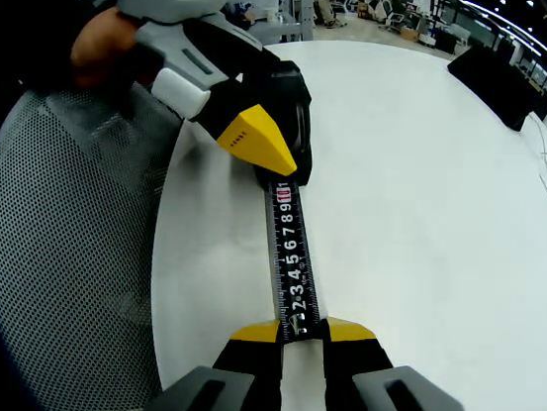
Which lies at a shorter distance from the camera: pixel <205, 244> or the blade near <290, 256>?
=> The blade near <290, 256>
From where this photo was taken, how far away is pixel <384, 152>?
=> 7.2 inches
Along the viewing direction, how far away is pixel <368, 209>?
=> 6.1 inches
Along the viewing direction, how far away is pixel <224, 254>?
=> 6.1 inches
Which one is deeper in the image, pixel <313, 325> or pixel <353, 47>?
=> Pixel <353, 47>
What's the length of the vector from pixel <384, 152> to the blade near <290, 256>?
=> 5.6 inches
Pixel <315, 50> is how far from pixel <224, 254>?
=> 16.8 inches
